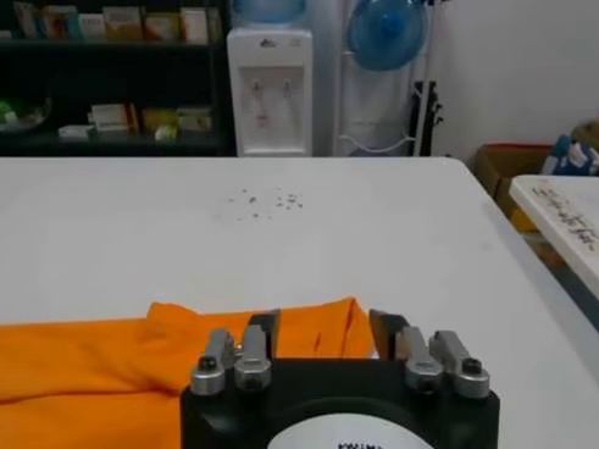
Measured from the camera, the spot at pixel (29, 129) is 1.73 m away.
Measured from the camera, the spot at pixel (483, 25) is 1.69 m away.
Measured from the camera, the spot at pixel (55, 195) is 0.58 m away.
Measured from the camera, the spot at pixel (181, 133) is 1.75 m away.
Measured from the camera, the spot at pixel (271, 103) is 1.52 m away.
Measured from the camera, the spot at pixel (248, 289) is 0.41 m away.
